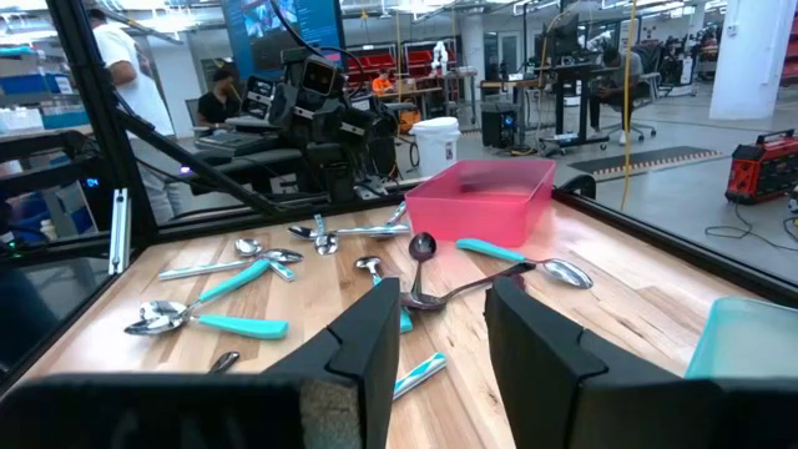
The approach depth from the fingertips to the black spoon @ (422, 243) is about 41.1 centimetres.
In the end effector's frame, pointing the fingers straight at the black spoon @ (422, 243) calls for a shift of 1.3 centimetres right and 15.9 centimetres down.
